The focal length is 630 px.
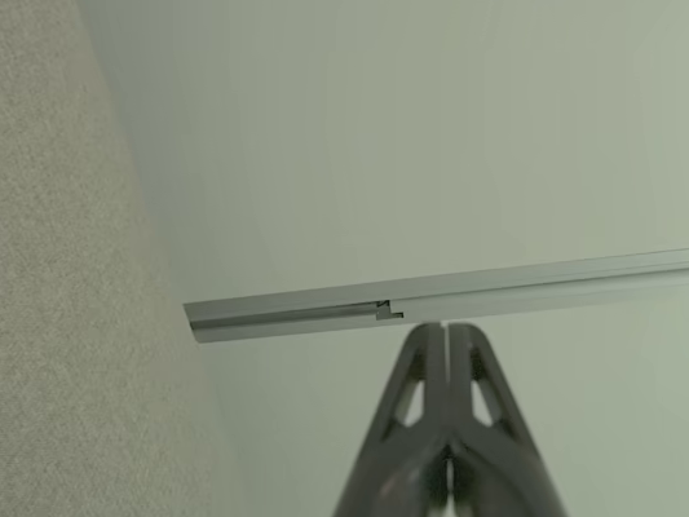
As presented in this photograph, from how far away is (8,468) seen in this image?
9.74 inches

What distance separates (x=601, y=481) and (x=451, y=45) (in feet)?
2.185

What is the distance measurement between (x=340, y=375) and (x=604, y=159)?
42.9 centimetres

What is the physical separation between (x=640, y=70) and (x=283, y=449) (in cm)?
66.4

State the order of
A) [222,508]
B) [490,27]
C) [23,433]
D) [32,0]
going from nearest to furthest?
[23,433], [32,0], [222,508], [490,27]

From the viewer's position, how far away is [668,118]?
0.642 m

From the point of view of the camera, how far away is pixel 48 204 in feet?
1.008

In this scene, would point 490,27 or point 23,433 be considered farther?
point 490,27

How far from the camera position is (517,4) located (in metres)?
0.606

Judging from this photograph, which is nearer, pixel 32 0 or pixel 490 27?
pixel 32 0

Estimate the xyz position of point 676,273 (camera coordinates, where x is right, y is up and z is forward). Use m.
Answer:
(0.414, -0.016, 0.733)

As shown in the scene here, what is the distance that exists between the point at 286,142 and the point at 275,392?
0.343 m

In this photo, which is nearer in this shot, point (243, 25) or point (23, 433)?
point (23, 433)

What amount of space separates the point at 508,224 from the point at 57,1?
49.9 centimetres

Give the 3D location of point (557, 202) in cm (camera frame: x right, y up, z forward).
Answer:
(24.4, 6.6, 70.0)

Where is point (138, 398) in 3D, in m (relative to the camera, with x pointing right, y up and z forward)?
(-0.109, -0.076, 0.360)

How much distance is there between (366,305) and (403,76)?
11.22 inches

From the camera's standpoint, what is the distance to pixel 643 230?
0.708 metres

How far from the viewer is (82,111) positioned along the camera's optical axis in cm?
36.4

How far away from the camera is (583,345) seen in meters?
0.789

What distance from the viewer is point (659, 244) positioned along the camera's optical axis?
2.345ft

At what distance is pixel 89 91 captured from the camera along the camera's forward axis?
15.12 inches

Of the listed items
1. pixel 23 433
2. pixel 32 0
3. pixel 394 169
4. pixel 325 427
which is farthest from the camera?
pixel 325 427
